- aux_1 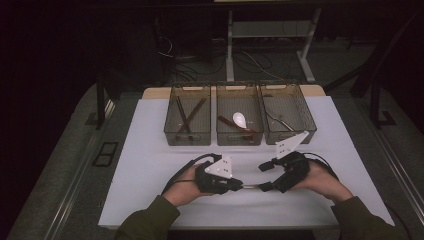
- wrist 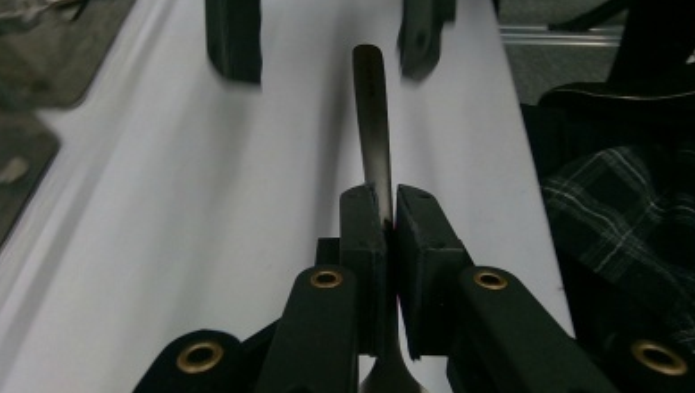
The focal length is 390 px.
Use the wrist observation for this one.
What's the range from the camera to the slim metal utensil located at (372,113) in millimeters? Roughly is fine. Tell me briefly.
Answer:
Approximately 113 mm.
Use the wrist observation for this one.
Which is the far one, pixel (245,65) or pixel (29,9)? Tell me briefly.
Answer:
Pixel (29,9) is further away.
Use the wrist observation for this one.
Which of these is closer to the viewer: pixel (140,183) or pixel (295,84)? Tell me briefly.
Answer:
Pretty sure it's pixel (140,183).
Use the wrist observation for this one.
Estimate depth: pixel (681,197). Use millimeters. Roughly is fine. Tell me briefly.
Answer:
Maybe 262 mm.
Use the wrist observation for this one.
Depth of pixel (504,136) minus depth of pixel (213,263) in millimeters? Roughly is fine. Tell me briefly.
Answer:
It's 31 mm deeper.
